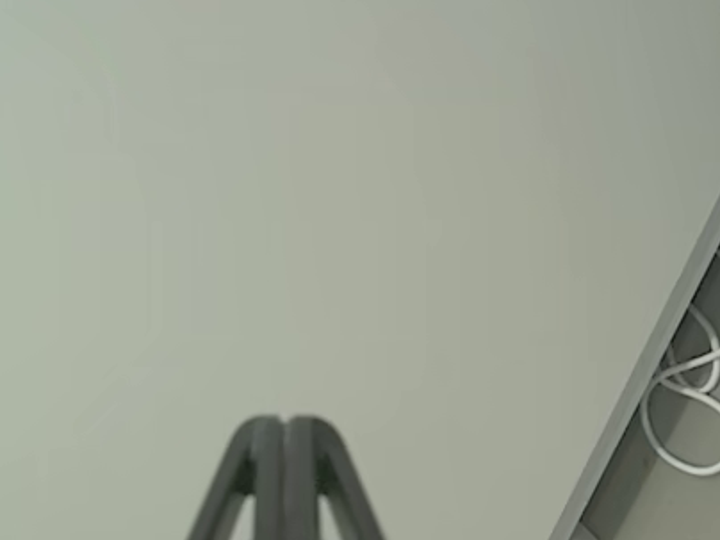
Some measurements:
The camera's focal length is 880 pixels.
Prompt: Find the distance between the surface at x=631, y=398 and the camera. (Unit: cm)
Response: 81.9

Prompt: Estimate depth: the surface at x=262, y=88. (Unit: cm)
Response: 67.4

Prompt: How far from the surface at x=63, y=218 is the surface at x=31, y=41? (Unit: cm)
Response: 13.3

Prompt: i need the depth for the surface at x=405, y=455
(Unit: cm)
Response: 81.7

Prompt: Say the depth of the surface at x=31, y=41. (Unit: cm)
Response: 63.9

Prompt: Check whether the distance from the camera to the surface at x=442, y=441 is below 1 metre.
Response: yes

